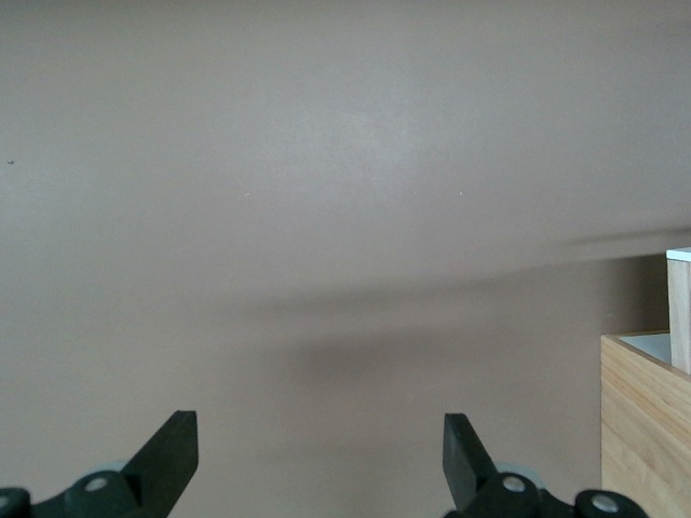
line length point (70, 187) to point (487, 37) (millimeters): 566
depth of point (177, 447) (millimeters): 133
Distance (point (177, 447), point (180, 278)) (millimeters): 463
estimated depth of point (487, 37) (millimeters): 506
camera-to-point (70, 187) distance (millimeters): 548
